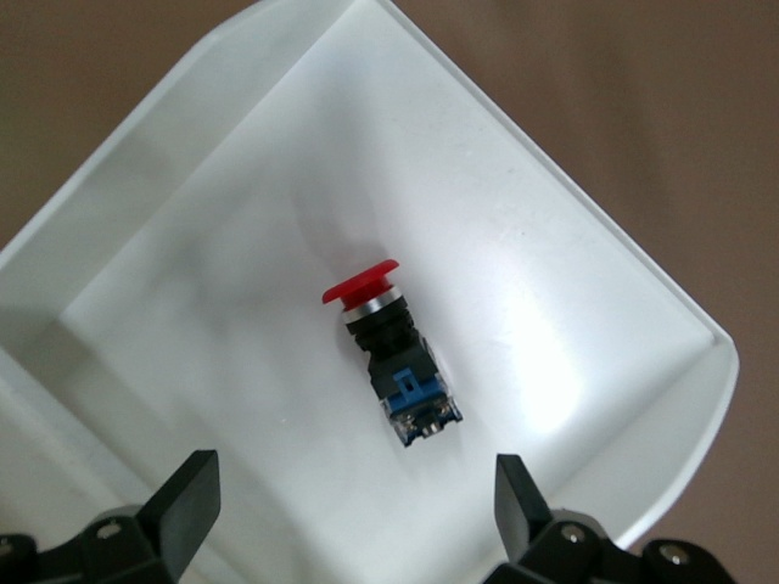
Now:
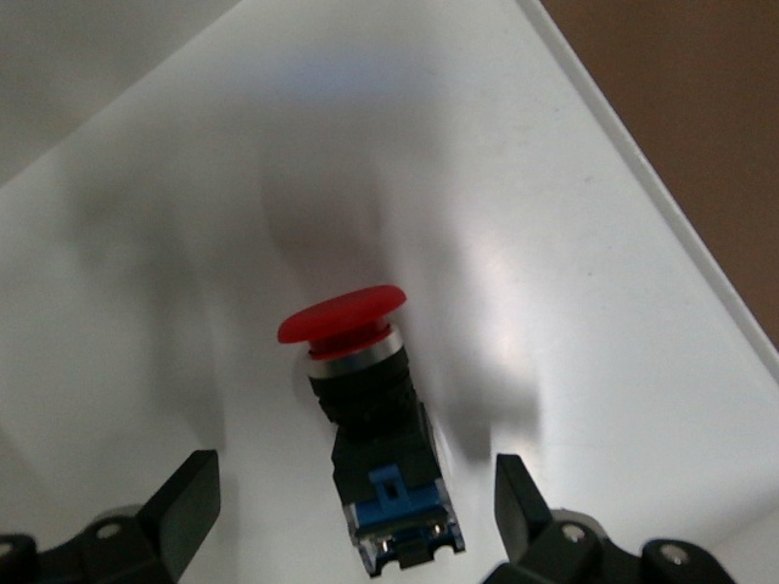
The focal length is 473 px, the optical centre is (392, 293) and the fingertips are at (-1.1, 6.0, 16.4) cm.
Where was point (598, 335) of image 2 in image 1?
[536, 273]
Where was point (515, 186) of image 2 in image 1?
[463, 183]
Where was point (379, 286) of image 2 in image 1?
[381, 261]
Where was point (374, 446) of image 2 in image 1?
[393, 358]
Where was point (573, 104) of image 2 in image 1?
[491, 123]
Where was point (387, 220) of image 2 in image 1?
[381, 221]
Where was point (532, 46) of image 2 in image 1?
[457, 92]
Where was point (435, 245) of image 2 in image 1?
[415, 230]
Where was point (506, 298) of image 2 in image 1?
[470, 258]
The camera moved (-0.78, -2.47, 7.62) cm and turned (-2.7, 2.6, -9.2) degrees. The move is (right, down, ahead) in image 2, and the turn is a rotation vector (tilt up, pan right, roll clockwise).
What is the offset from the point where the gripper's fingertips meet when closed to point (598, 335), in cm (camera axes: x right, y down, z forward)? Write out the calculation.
Match in image 1: (536, 273)
Lens distortion: small
Corrected for the turn = (536, 273) rotated by (2.7, -2.6, 9.2) degrees = (516, 272)
Parallax in x = 516 - 598 = -82 px
Pixels from centre = 516 - 392 = 124 px
Depth = (focal length × move right - pixels from centre × move ahead) / parallax = (473 × (-0.78) - 124 × 7.62) / (-82) = (-368.94 - 944.88) / (-82) = -1313.82 / (-82) = 16.0 cm
Right of the camera = (x - centre x) × depth / focal length = (598 - 392) × 16.0 / 473 = 7.0 cm
Down from the camera = (y - centre y) × depth / focal length = (335 - 293) × 16.0 / 473 = 1.4 cm
From the fingertips = (right, down, depth) - fingertips = (7.0, 1.4, 16.0) - (-1.1, 6.0, 16.4) = (8.1, -4.6, -0.4) cm
Between the fingers? no
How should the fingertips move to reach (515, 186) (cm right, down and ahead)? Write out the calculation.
Match in image 1: (463, 183)
Lens distortion: small
Corrected for the turn = (463, 183) rotated by (2.7, -2.6, 9.2) degrees = (460, 171)
Parallax in x = 460 - 515 = -55 px
Pixels from centre = 460 - 392 = 68 px
Depth = (focal length × move right - pixels from centre × move ahead) / parallax = (473 × (-0.78) - 68 × 7.62) / (-55) = (-368.94 - 518.16) / (-55) = -887.1 / (-55) = 16.1 cm
Right of the camera = (x - centre x) × depth / focal length = (515 - 392) × 16.1 / 473 = 4.2 cm
Down from the camera = (y - centre y) × depth / focal length = (186 - 293) × 16.1 / 473 = -3.6 cm
From the fingertips = (right, down, depth) - fingertips = (4.2, -3.6, 16.1) - (-1.1, 6.0, 16.4) = (5.3, -9.6, -0.3) cm
Between the fingers? no
